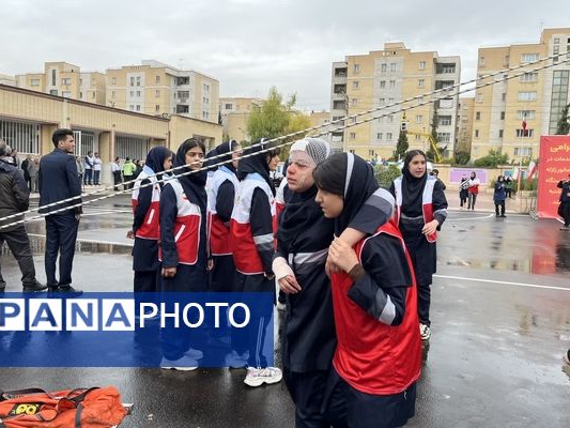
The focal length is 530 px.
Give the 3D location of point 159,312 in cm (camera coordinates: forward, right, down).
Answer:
(540, -128, 101)

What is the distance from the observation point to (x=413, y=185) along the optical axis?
5370 mm

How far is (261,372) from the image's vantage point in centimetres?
416

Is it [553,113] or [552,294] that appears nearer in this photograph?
[552,294]

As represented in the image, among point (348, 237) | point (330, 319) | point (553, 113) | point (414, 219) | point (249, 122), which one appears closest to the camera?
point (348, 237)

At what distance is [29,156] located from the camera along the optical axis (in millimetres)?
22553

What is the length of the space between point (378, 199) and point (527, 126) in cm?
7340

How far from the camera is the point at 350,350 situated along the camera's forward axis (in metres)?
2.28

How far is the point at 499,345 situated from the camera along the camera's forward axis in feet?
17.3

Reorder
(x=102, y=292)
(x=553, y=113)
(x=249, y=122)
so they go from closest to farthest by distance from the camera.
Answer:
(x=102, y=292) → (x=249, y=122) → (x=553, y=113)

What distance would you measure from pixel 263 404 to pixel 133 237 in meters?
2.75

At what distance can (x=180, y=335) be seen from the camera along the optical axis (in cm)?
463

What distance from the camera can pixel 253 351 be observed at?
14.0ft

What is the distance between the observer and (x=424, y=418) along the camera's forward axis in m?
3.66

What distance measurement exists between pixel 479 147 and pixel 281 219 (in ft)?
245

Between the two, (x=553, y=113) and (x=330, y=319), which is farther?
(x=553, y=113)

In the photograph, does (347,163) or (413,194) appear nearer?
(347,163)

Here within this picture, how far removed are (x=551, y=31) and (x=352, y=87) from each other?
27.3 metres

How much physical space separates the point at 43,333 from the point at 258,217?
9.05ft

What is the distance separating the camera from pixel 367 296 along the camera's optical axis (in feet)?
6.69

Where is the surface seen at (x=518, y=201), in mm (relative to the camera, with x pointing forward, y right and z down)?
(30913, 13780, -727)

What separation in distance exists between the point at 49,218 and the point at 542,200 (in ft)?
61.2

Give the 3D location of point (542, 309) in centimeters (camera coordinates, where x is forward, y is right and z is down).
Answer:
(675, 333, 124)
